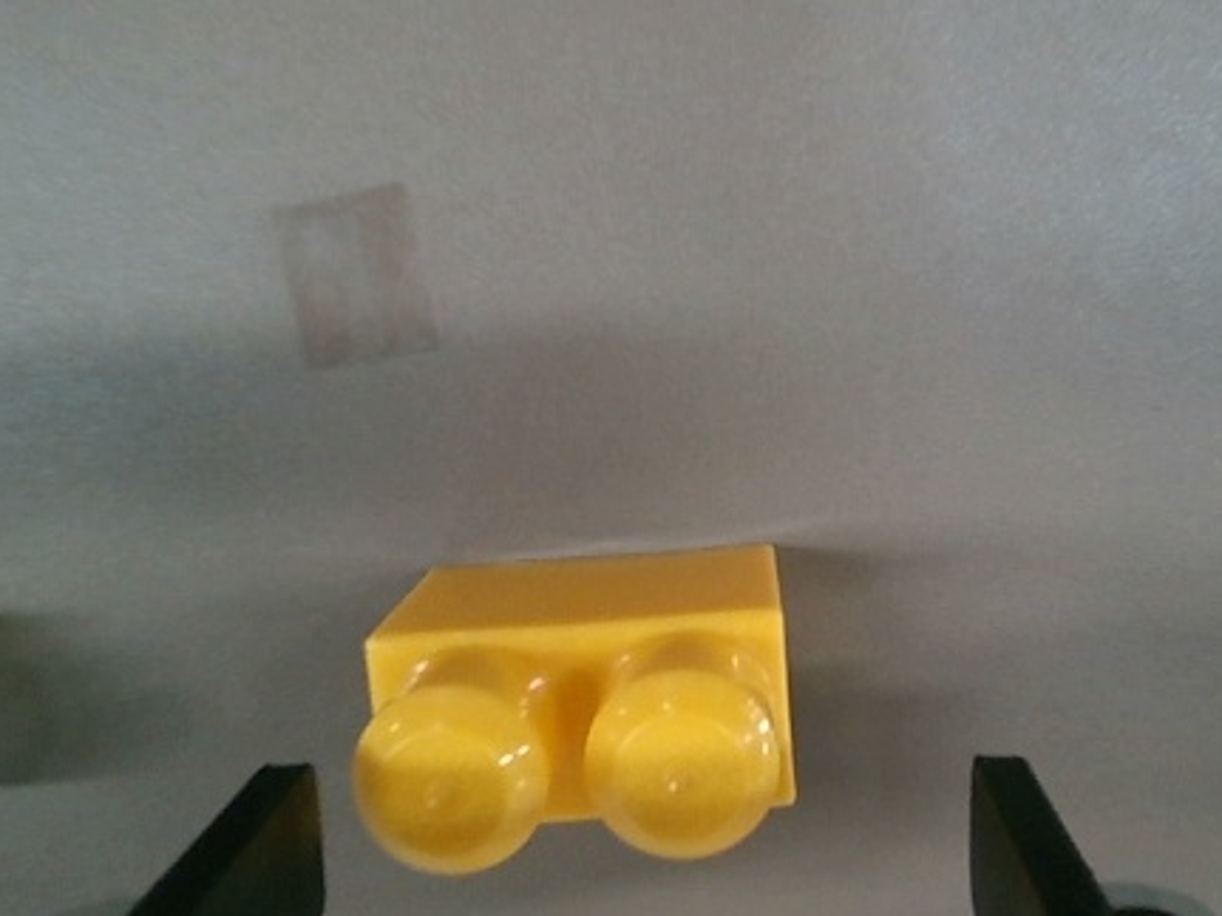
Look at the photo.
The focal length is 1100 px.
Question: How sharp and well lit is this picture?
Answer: The picture is a little soft and grainy, with dim, uneven lighting.

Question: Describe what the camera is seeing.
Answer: A yellow toy brick with two round studs sits against a plain grey surface. Dark gripper fingertips poke in at the lower left and lower right, and a faint brownish rectangular patch marks the surface above the brick.

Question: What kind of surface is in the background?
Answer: A plain grey surface

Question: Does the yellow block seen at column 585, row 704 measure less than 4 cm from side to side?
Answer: No.

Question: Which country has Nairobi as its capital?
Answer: Kenya

